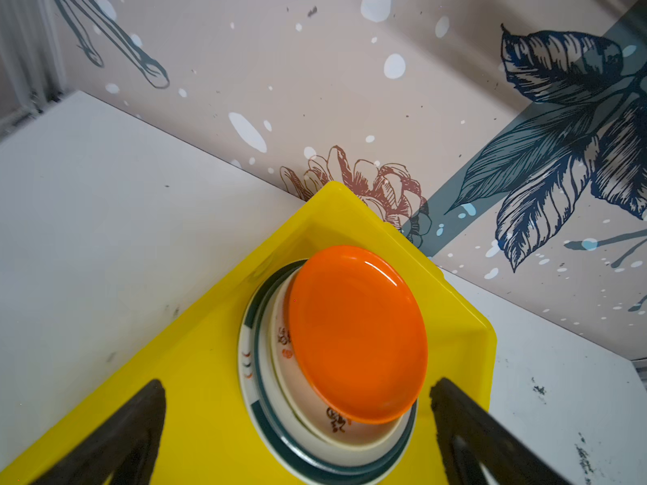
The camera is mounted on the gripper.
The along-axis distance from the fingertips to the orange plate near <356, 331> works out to 5.1 in.
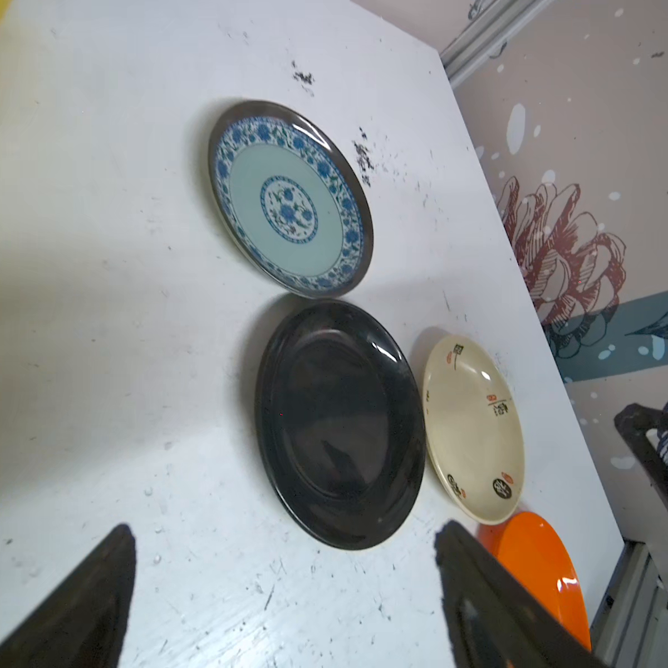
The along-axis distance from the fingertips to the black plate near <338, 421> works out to 5.6 in.
